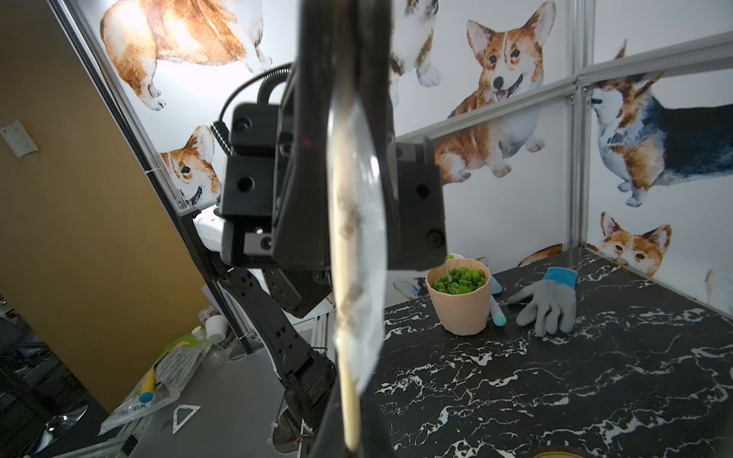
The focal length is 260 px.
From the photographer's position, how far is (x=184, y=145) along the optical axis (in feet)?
1.98

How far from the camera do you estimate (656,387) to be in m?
0.40

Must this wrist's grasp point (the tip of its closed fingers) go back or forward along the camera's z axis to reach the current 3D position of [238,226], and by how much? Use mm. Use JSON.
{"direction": "forward", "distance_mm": 19}

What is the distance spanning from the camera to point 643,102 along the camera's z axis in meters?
0.52

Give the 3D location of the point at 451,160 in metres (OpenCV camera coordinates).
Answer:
(0.251, -0.176, 0.669)

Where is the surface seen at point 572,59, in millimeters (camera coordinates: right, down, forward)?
(512, -380, 603)

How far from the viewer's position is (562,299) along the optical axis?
566mm

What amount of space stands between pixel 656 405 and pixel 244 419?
2.409ft

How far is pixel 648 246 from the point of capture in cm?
58.9

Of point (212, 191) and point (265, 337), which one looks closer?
point (265, 337)

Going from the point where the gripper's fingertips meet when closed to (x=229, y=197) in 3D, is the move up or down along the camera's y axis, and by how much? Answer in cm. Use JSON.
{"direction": "up", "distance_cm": 6.5}

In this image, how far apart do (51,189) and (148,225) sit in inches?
10.35

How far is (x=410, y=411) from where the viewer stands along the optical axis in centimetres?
47.7

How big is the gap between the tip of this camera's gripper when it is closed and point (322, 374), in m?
0.40

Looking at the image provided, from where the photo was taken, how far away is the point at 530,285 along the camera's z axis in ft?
2.06

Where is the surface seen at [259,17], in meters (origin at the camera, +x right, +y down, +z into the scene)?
(-0.203, -0.422, 0.539)

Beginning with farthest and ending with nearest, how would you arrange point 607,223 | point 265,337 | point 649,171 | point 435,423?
point 607,223 → point 649,171 → point 435,423 → point 265,337

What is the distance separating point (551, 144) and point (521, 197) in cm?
14.0

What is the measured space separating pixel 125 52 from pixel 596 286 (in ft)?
3.76

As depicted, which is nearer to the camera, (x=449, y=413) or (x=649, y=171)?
(x=449, y=413)

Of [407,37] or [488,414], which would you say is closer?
[488,414]

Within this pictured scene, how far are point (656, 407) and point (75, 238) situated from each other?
1.38 meters

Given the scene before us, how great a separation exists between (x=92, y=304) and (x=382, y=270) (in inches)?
48.03

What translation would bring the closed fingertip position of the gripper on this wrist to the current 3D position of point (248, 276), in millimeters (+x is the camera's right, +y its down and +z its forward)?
(-168, 11, 297)

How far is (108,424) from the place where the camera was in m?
0.65

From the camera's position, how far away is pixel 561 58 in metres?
0.61

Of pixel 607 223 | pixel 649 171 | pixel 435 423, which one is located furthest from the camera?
pixel 607 223
